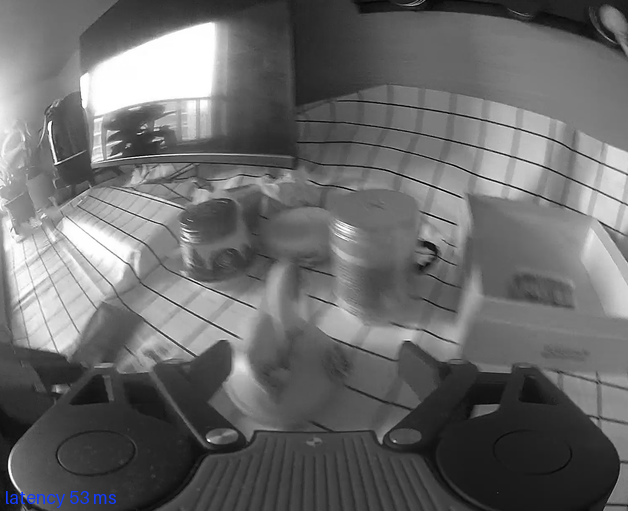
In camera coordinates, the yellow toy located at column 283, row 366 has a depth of 185 mm.
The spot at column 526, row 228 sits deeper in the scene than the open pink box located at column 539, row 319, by 141 mm.
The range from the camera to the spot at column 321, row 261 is 363 mm.
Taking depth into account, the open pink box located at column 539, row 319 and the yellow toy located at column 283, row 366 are 193 mm apart.
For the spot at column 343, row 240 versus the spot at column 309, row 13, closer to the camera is the spot at column 343, row 240.
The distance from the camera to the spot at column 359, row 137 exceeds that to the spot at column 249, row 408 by 244 mm.
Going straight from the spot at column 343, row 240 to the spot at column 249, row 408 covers 146 mm.
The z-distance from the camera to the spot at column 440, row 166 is 382 mm.
